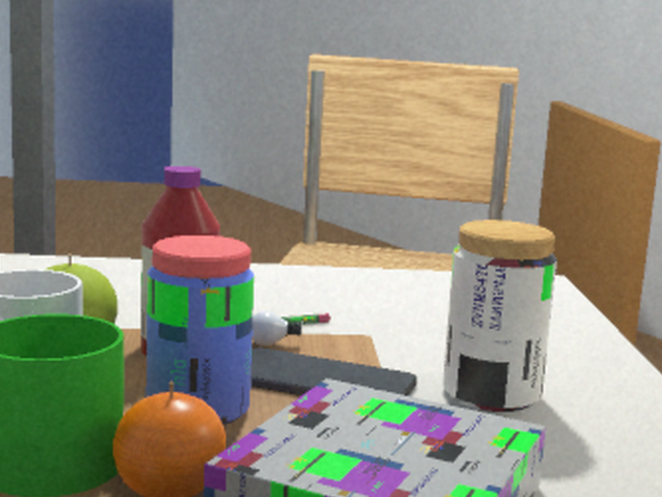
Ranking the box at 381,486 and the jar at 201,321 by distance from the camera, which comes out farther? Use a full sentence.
Of the box at 381,486 and the jar at 201,321, the one sitting further away is the jar.
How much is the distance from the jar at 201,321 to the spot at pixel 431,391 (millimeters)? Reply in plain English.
Straight-line distance, the jar at 201,321 to the spot at pixel 431,391: 218 millimeters.
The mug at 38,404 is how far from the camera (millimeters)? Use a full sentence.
The depth of the mug at 38,404 is 618 millimeters.
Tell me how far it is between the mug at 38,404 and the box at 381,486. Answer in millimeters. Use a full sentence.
A straight line from the mug at 38,404 to the box at 381,486 would be 209 millimeters long.
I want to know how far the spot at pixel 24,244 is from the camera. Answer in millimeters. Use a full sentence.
The image puts the spot at pixel 24,244 at a depth of 2145 millimeters.
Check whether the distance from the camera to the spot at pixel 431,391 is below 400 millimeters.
no
